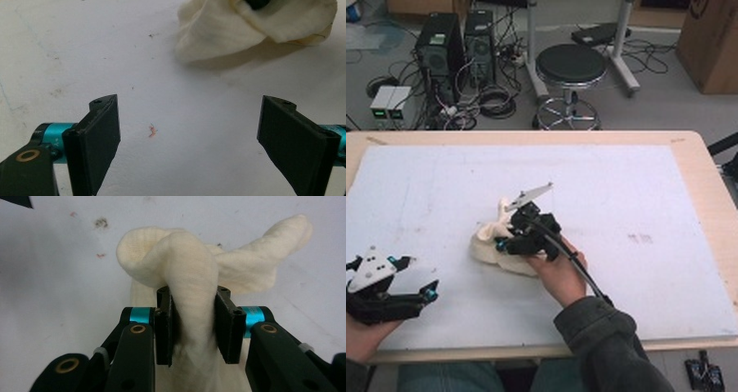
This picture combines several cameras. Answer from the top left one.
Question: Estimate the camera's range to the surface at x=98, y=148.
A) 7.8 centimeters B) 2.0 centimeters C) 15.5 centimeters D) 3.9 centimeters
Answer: A

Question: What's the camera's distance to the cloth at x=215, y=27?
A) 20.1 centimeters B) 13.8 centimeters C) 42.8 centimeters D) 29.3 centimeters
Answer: A

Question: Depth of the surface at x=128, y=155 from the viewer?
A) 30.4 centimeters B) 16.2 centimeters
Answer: B

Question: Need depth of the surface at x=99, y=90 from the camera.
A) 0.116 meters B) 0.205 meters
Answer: B

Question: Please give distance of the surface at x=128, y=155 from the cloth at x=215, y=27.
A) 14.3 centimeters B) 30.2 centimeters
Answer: A

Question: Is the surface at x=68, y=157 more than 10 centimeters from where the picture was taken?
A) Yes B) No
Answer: B

